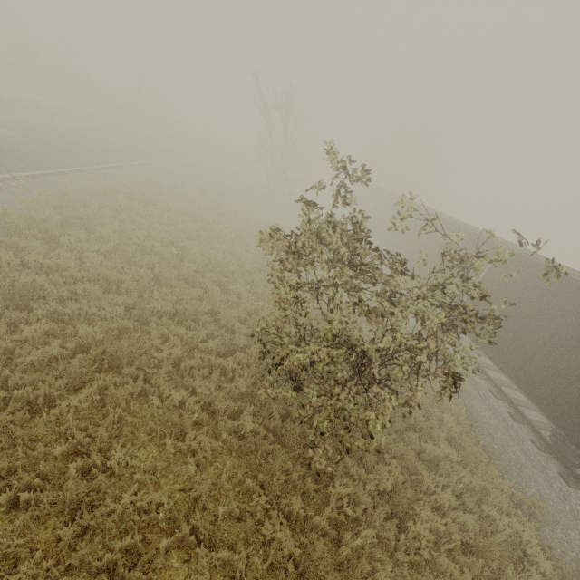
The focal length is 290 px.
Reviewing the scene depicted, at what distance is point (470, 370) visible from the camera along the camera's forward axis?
12000 millimetres

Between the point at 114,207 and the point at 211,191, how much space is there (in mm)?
10115

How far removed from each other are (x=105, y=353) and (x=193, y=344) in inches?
88.7

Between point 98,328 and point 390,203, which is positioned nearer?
point 98,328

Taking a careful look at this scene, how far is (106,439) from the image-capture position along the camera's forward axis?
4.82m

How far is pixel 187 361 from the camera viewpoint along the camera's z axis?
23.4 ft

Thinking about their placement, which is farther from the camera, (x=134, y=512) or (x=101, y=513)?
(x=134, y=512)

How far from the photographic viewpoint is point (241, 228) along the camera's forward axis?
18.4 meters

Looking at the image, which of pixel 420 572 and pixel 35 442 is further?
pixel 420 572

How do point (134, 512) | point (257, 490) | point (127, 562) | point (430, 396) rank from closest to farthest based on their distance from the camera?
1. point (127, 562)
2. point (134, 512)
3. point (257, 490)
4. point (430, 396)

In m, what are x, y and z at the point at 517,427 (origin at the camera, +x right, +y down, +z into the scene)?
(7.48, 4.52, 9.55)

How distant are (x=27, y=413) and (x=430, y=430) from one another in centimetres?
909

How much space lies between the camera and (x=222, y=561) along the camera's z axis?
168 inches

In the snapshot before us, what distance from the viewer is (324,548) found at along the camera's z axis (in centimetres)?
440

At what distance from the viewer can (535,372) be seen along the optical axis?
9.20m

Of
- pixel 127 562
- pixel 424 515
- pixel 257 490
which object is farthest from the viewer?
pixel 424 515

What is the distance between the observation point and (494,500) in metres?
6.58

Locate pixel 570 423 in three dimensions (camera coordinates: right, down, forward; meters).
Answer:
(7.67, 3.65, 7.93)

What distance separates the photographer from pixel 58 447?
457 centimetres

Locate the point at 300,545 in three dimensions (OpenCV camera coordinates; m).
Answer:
(0.16, 4.01, 4.56)
